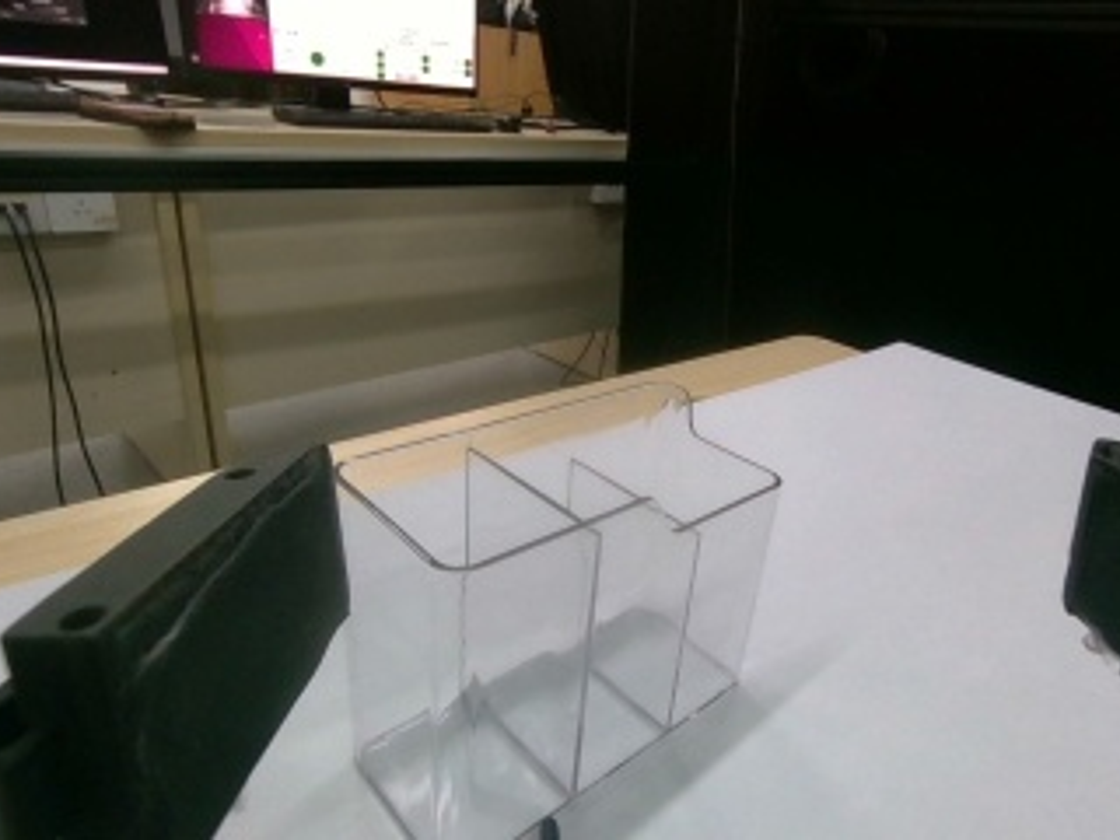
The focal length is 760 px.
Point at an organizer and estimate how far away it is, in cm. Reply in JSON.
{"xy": [565, 607], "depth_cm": 19.1}
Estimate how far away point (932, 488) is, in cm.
45.1
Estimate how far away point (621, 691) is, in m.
0.23
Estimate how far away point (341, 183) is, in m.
1.03
